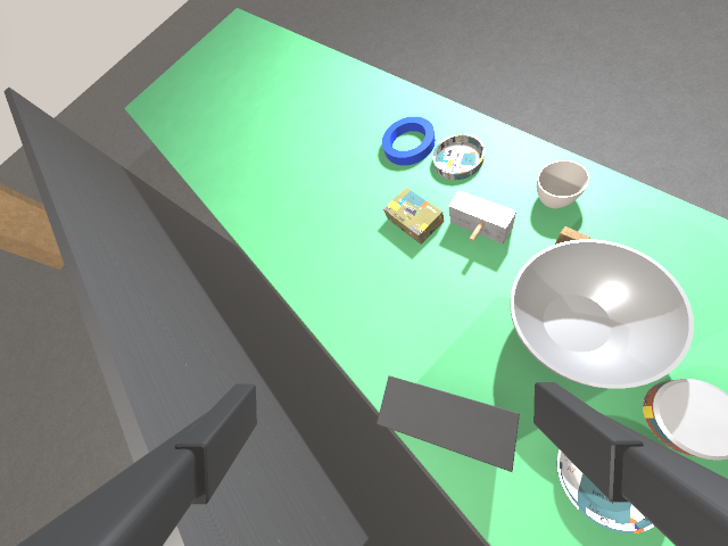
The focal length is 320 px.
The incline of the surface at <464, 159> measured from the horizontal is 0°.
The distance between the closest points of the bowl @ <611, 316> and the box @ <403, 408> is 7 centimetres.
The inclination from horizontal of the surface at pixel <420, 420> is 0°.
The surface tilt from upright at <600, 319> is 90°.
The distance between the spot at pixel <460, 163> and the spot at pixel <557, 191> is 18 centimetres.
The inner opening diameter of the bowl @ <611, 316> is 18 centimetres.
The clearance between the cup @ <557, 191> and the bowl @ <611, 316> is 9 centimetres.
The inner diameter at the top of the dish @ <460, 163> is 9 centimetres.
